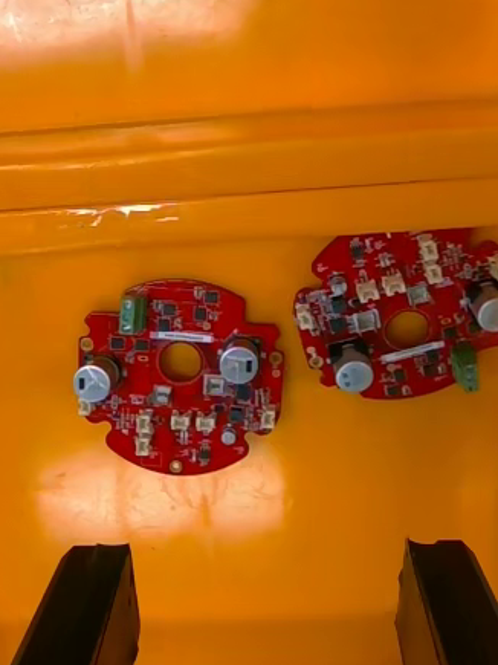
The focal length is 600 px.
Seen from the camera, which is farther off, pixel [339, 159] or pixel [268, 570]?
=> pixel [268, 570]
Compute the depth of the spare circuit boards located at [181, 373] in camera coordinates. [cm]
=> 27.6
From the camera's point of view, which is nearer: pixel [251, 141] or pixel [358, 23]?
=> pixel [251, 141]
